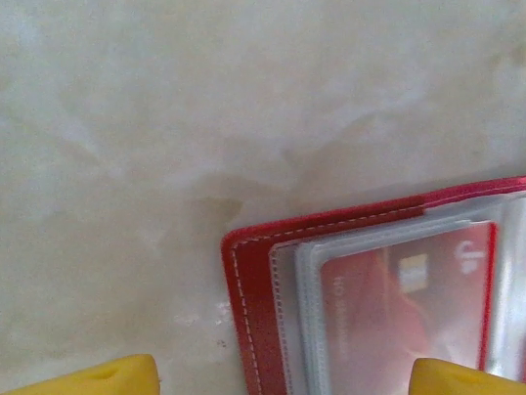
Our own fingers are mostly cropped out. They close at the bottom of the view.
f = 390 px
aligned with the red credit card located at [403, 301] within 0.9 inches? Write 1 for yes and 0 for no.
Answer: 0
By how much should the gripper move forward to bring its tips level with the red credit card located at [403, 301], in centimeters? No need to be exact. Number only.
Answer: 3
